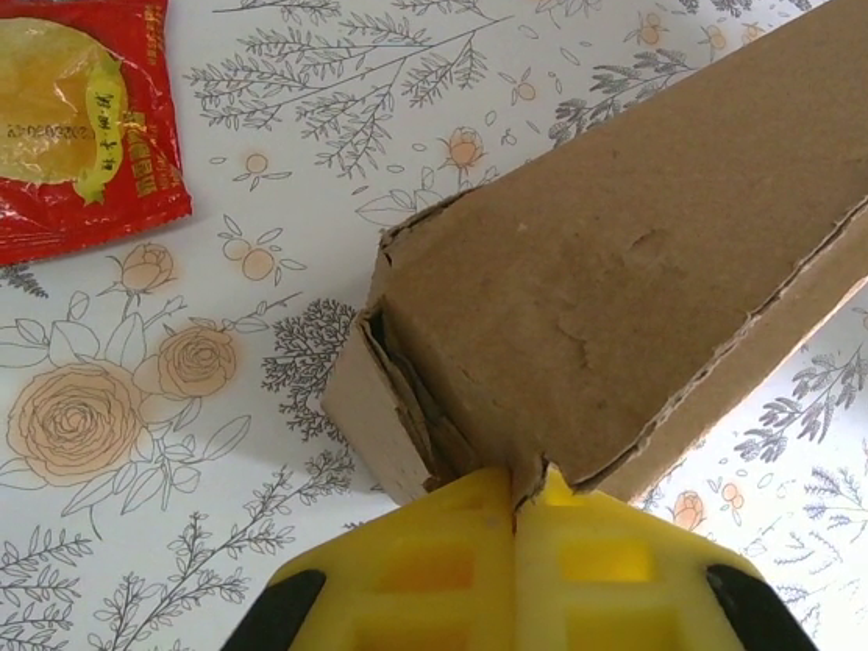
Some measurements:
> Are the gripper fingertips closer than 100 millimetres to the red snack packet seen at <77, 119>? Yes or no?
no
